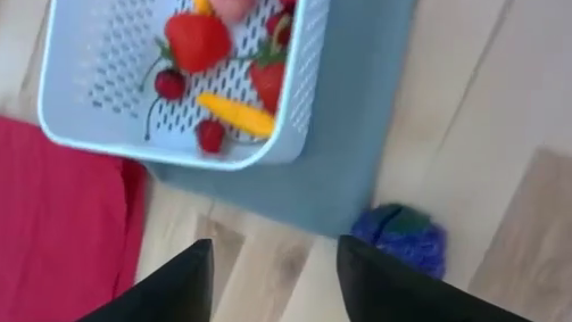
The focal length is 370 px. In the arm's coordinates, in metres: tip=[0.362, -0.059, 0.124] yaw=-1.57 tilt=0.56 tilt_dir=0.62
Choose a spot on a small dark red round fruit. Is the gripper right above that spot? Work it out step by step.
Small dark red round fruit: pixel (171, 84)
Going straight down, the gripper lands at: (327, 239)
Offset right in the image ≈ -0.104 m
Offset up in the image ≈ 0.108 m
Image right, in the arm's axes = (cos(yaw), sin(yaw)) = (cos(-1.57), sin(-1.57)) = (0.001, -1.000)
Image up, in the arm's axes = (-sin(yaw), cos(yaw)) = (1.000, 0.001)
Move = offset right * image right + offset up * image up = -0.104 * (0.001, -1.000) + 0.108 * (1.000, 0.001) = (0.108, 0.104) m
Goal = tip + move = (0.362, -0.059) + (0.108, 0.104) = (0.470, 0.045) m
Distance to move = sqrt(0.108^2 + 0.104^2) = 0.150 m
Lined up (within 0.02 m)? 0.150 >= 0.02, so no
